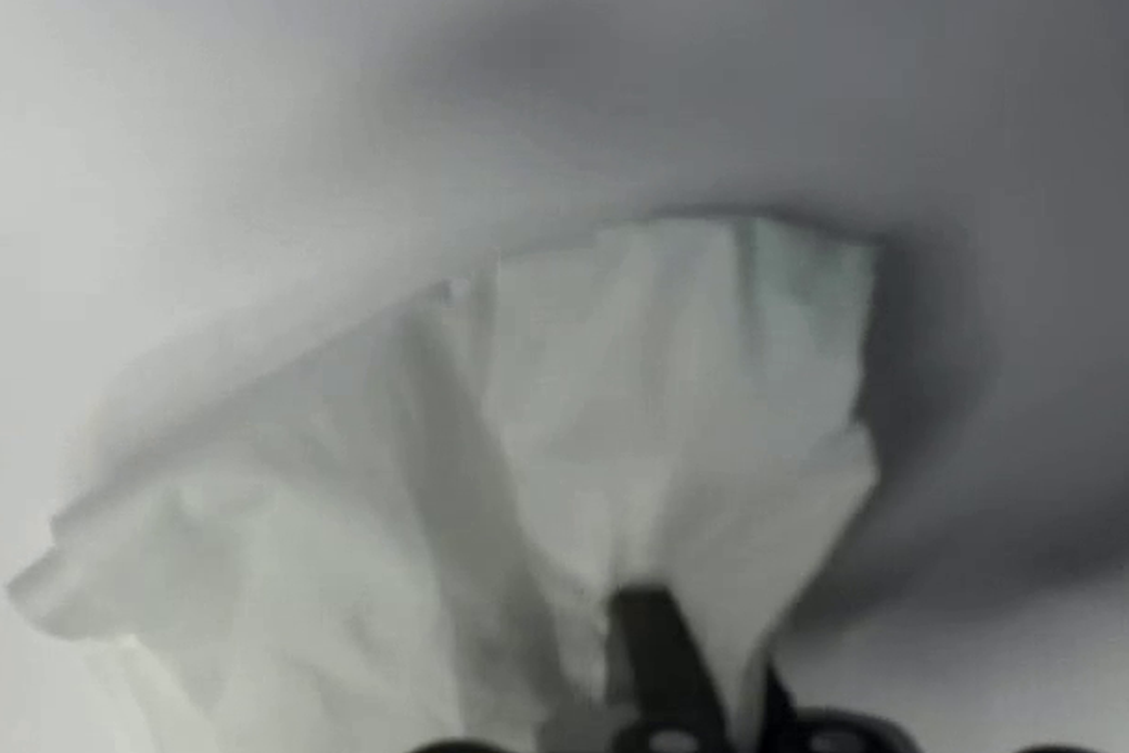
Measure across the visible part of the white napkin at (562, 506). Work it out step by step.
Actual span ≈ 10.5 cm
Edges: (62, 636), (861, 429)
Span in pixels = √((861 − 62)² + (636 − 429)²) = 825 px
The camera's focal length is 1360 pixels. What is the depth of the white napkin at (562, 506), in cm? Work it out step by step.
Depth = focal length × actual span / span in pixels = 1360 × 10.5 / 825 = 17.3 cm
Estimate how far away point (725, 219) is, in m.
0.16
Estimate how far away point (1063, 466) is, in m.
0.17
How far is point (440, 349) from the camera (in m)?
0.17
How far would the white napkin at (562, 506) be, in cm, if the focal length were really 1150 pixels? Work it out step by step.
Depth = focal length × actual span / span in pixels = 1150 × 10.5 / 825 = 14.6 cm
